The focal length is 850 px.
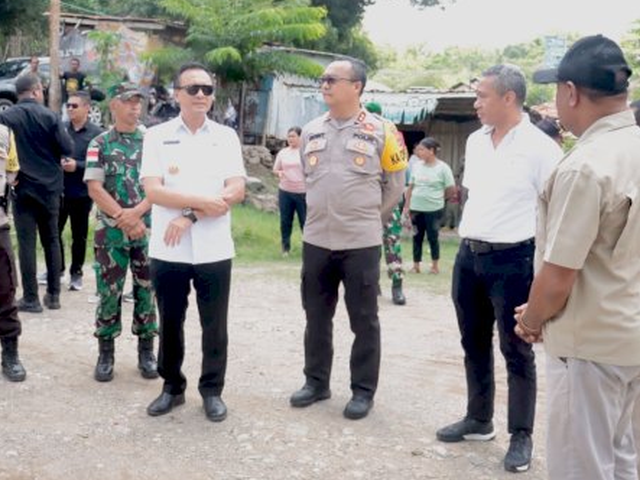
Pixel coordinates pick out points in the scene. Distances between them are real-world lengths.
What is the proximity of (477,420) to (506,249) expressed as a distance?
105 centimetres

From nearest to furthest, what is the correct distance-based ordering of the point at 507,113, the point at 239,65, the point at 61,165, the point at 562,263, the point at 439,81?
the point at 562,263
the point at 507,113
the point at 61,165
the point at 239,65
the point at 439,81

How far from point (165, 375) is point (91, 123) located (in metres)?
3.96

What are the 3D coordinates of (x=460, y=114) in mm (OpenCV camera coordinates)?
(3427, -3058, 20882)

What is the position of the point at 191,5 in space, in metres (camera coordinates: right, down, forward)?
(-2.97, -5.42, 19.58)

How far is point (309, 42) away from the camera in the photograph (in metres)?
29.9

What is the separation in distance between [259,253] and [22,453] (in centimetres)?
779

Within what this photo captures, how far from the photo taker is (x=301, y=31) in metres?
19.1

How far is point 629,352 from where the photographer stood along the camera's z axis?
9.23 ft

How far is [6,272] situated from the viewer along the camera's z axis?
5.37 meters

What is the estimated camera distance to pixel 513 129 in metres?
4.28

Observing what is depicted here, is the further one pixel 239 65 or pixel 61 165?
pixel 239 65

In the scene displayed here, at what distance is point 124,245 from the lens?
5.56m

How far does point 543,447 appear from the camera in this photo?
4.62 m

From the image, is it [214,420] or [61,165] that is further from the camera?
[61,165]

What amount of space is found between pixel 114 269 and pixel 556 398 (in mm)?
3410

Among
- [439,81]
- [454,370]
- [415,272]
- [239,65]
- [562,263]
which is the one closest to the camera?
[562,263]

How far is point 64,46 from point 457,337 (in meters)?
19.7

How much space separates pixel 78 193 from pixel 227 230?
3.72 m

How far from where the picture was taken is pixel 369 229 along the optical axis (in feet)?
16.1

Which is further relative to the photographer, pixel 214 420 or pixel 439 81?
pixel 439 81

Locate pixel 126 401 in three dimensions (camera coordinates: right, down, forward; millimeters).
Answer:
(-1163, 967, 5115)

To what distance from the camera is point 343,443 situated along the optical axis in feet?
15.0
